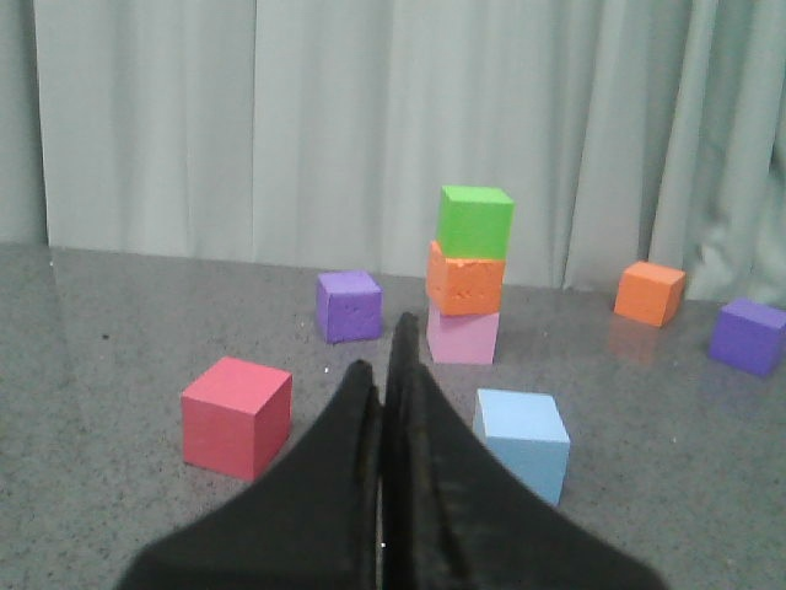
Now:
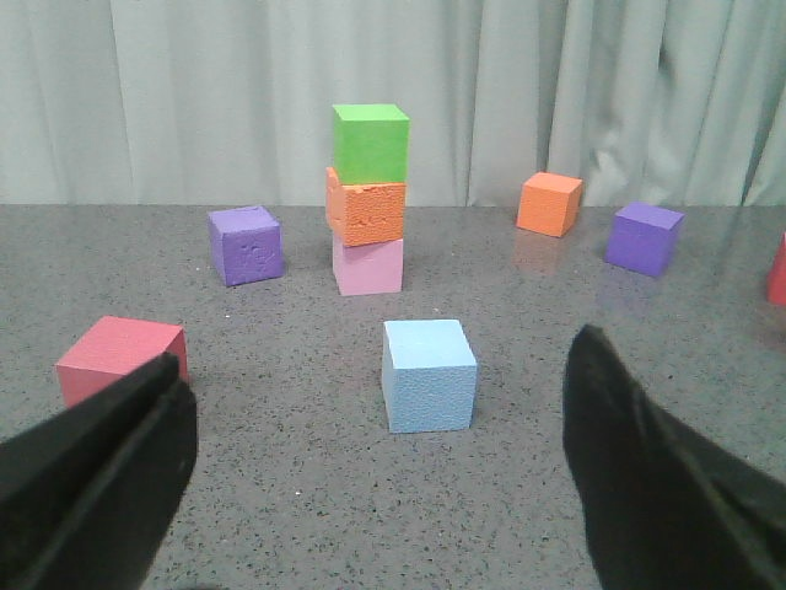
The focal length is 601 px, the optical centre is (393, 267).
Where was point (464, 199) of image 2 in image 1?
[560, 281]
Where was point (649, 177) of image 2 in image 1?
[757, 275]
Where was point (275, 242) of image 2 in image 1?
[376, 306]
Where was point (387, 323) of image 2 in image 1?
[481, 392]
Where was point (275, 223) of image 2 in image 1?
[378, 288]
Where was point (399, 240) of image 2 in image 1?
[495, 314]
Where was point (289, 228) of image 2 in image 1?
[388, 294]
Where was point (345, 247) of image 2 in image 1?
[442, 316]
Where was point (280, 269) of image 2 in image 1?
[377, 332]
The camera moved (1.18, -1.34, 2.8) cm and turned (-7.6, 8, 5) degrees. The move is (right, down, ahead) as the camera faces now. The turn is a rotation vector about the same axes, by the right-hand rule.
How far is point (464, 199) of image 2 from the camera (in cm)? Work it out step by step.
In image 1: (560, 281)
Lens distortion: small
Corrected for the turn = (560, 281) rotated by (7.6, -8, -5) degrees = (470, 191)
Parallax in y = 191 − 199 = -8 px, too small to triangulate
Depth by eye ≈ 84.7 cm
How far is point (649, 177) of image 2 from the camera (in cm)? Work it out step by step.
In image 1: (757, 275)
Lens distortion: small
Corrected for the turn = (757, 275) rotated by (7.6, -8, -5) degrees = (650, 171)
Parallax in y = 171 − 177 = -6 px, too small to triangulate
Depth by eye ≈ 87.4 cm
